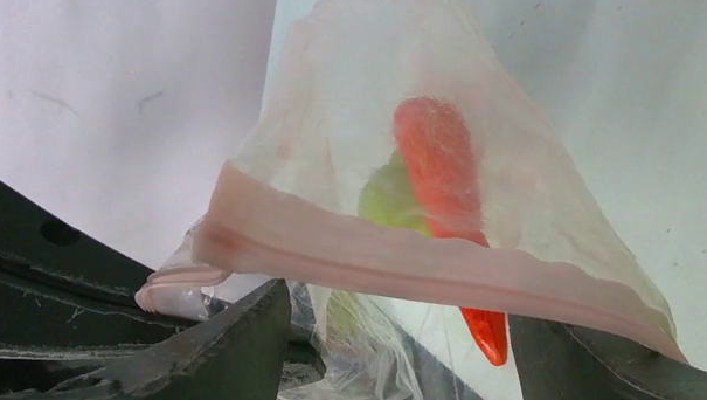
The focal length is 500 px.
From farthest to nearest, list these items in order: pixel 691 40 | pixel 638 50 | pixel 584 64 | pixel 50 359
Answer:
pixel 584 64 > pixel 638 50 > pixel 691 40 > pixel 50 359

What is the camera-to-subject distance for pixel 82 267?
13.7 cm

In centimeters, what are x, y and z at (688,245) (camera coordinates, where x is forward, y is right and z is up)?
(26.5, 18.9, -2.5)

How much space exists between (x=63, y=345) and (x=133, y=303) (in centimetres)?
1.9

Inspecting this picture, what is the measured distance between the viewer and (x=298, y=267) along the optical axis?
0.339 ft

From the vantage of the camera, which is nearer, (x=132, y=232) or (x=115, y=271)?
(x=115, y=271)

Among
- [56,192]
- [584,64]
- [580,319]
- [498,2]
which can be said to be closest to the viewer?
[580,319]

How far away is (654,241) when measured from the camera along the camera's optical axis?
0.917 ft

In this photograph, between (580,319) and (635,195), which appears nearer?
(580,319)

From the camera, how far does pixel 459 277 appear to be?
0.103 metres

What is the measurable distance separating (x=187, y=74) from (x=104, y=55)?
0.296 ft

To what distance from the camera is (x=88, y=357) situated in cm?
12.7

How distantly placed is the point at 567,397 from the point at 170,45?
61.9cm

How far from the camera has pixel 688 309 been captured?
265mm

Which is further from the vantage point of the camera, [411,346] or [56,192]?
[56,192]

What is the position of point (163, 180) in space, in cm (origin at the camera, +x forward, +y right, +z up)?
(67.5, -24.3, 2.4)

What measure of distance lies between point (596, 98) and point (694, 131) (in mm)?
62

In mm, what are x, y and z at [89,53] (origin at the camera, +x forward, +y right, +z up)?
(572, -279, 155)

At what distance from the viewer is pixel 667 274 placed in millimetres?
274

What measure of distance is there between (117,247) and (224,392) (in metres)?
0.647

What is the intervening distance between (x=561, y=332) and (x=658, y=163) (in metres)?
0.230

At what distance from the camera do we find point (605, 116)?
0.302 m

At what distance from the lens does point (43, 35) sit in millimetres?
543
